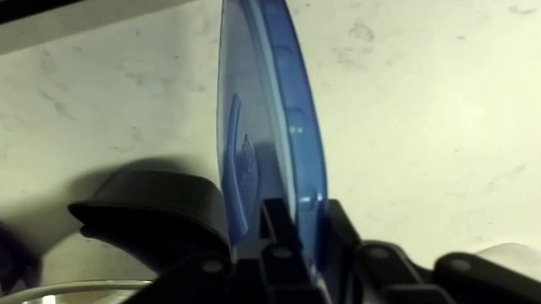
How much extra distance from the camera does the spot at pixel column 251, row 47 have compared with the lid @ column 297, row 106?
=> approx. 2.3 cm
What is the depth value of the spot at pixel column 313, row 244?
=> approx. 15.3 cm
In the actual world, the spot at pixel column 313, row 244 is how far from the lid @ column 297, row 106?
=> approx. 4.2 cm
Let me know the depth of the spot at pixel column 418, row 185.
=> approx. 52.1 cm
Depth to the spot at pixel column 510, row 82, please.
=> approx. 42.5 cm
